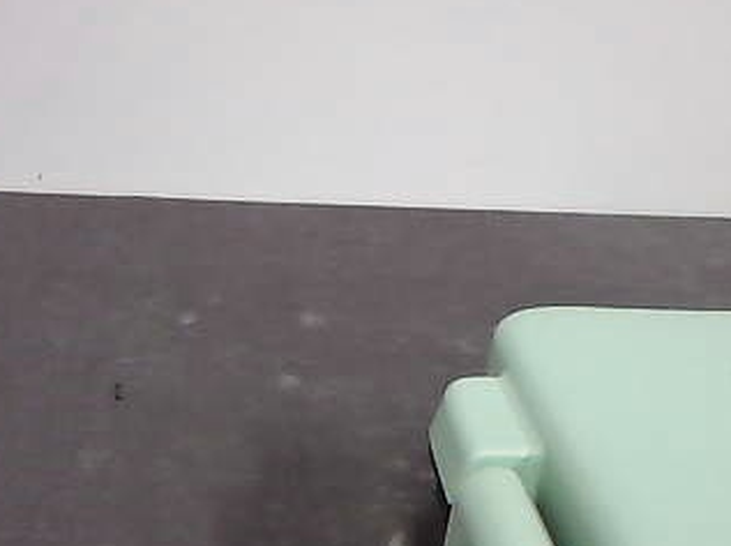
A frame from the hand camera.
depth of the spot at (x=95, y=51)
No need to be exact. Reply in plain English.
The distance from the camera to the spot at (x=95, y=51) comes out to 674 mm.
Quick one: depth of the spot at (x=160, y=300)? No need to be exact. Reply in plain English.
The spot at (x=160, y=300) appears at a camera distance of 560 mm.
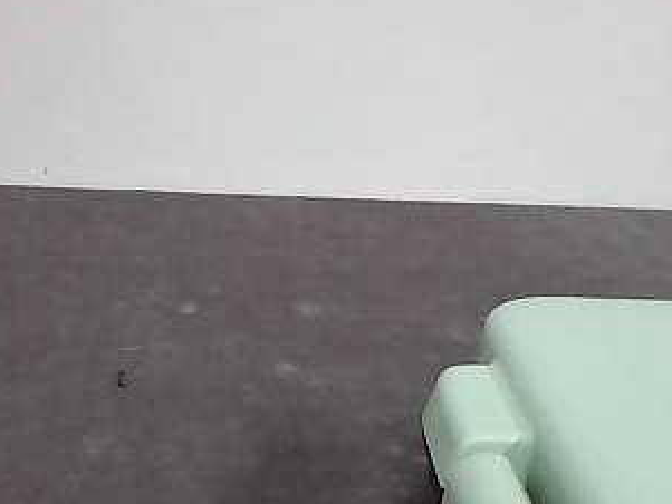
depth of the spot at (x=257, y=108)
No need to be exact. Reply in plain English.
The distance from the camera to the spot at (x=257, y=108) comes out to 706 mm.
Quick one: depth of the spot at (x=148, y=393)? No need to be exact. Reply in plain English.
The spot at (x=148, y=393) appears at a camera distance of 457 mm.
